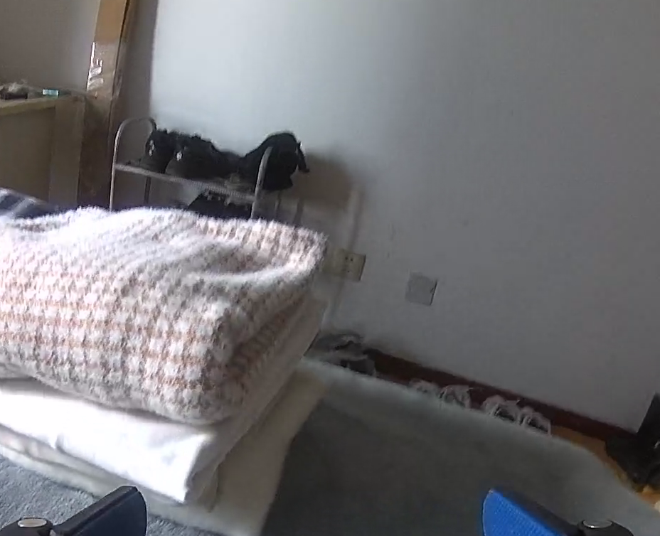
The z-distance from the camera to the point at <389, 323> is 1.62 meters.
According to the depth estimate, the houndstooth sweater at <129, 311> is 0.29 meters from the camera.
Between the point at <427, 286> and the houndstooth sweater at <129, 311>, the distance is 1.33 meters.
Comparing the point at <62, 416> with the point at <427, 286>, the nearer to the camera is the point at <62, 416>.
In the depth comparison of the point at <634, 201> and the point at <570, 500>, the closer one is the point at <570, 500>.
